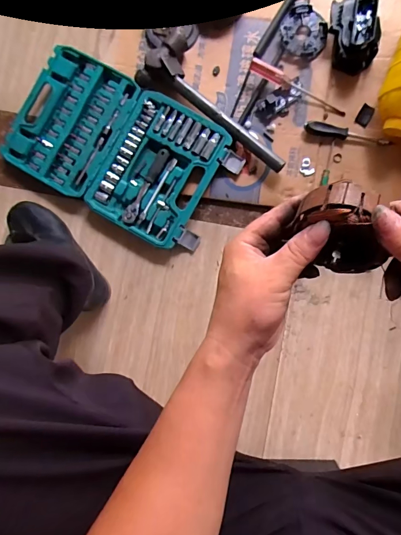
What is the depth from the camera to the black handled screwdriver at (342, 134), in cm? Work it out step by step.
Edges: (304, 128), (390, 141)
Physical span parallel to the image plane ≈ 16.5 cm
Span in pixels = √((390 − 304)² + (141 − 128)²) = 87 px
Focal length ≈ 360 px
Depth = focal length × physical span ÷ span in pixels = 360 × 16.5 ÷ 87 = 68.3 cm
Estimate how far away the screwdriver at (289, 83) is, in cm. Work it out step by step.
Edges: (250, 65), (345, 113)
Physical span parallel to the image plane ≈ 20.0 cm
Span in pixels = √((345 − 250)² + (113 − 65)²) = 106 px
Depth = focal length × physical span ÷ span in pixels = 360 × 20.0 ÷ 106 = 67.9 cm
